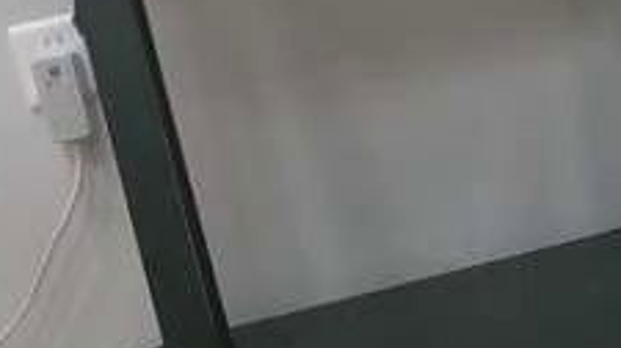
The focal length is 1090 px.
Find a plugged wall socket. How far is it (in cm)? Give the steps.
Position in the image: (51, 59)
Endpoints: (40, 19), (73, 142)
Apparent size = √((73 − 40)² + (142 − 19)²) = 127 px
True size ≈ 12.6 cm
Distance = focal length × true size / apparent size = 1090 × 12.6 / 127 = 108.1 cm
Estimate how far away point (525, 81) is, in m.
1.15
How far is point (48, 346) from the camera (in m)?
1.17
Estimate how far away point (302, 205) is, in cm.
115.4
